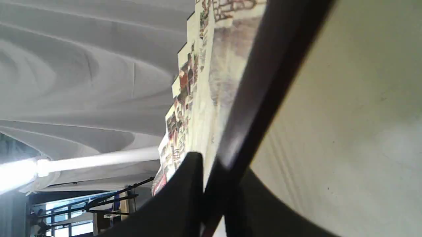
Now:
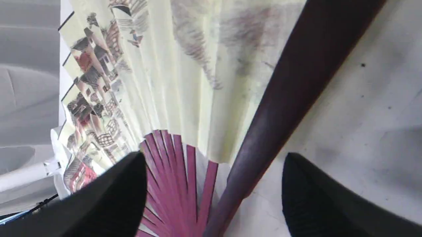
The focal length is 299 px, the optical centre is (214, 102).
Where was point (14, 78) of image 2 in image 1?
[138, 71]
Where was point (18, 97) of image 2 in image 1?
[135, 88]
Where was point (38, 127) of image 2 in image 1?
[143, 117]
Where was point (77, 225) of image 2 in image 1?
on the gripper
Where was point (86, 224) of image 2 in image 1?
on the gripper
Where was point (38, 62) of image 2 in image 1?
[159, 60]
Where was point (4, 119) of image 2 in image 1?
[120, 105]
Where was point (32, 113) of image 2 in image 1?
[142, 104]
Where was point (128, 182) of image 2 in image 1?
on the gripper
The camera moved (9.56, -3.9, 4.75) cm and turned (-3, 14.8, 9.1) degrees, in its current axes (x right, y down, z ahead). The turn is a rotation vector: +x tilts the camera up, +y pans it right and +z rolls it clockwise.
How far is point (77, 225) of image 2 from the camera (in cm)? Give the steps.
In image 1: it moves with the camera, so can't triangulate
Estimated depth ≈ 6.4 cm
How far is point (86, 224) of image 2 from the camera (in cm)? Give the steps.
In image 1: it moves with the camera, so can't triangulate
Estimated depth ≈ 6.7 cm
